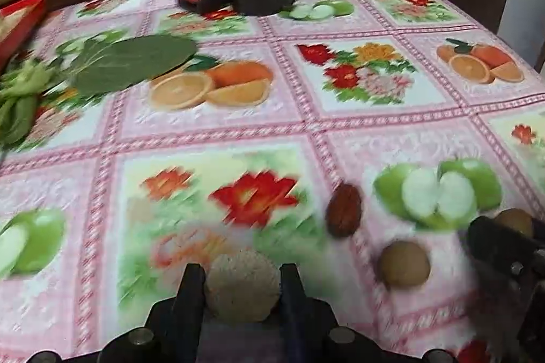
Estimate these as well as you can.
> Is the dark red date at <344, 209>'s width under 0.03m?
yes
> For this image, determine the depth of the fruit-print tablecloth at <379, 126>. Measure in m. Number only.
0.187
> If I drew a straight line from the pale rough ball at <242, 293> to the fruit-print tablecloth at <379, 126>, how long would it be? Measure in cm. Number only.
13.6
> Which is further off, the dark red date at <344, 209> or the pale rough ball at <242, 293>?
dark red date
